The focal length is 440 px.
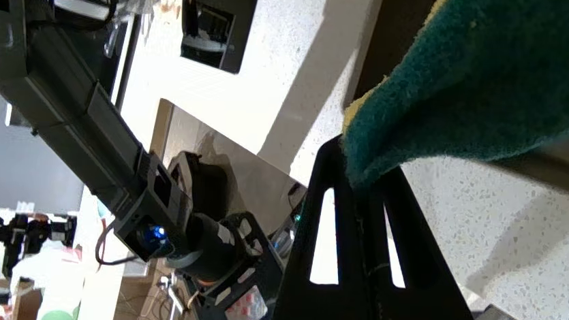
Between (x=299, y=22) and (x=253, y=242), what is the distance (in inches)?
12.83

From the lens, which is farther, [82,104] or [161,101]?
[161,101]

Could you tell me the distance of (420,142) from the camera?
103 millimetres

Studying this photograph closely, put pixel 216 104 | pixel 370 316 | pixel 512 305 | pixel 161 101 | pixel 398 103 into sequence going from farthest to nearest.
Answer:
pixel 161 101, pixel 216 104, pixel 512 305, pixel 398 103, pixel 370 316

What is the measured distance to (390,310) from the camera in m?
0.076

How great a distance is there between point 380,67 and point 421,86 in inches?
17.20

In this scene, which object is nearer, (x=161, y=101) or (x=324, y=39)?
(x=324, y=39)

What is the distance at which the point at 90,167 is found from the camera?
0.481m

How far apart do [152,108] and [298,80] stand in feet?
2.233

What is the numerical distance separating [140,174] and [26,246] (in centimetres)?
136.6

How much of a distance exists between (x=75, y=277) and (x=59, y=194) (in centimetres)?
33.9

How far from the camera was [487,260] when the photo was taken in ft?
1.095

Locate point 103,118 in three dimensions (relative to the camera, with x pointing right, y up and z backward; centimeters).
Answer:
(-18.7, 4.3, -46.9)

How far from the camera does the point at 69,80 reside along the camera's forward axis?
0.425 metres

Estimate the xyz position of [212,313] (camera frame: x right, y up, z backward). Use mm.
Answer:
(-104, -223, -641)

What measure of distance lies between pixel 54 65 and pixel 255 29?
0.379 meters

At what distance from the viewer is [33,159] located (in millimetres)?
1569

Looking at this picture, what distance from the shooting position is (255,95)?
0.696 m

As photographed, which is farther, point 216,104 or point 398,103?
point 216,104

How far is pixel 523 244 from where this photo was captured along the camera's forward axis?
0.311 m

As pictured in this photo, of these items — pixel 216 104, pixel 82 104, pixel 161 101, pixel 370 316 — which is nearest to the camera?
pixel 370 316

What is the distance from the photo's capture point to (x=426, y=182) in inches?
15.48

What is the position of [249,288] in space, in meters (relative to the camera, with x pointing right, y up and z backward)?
(-0.048, -0.181, -0.621)
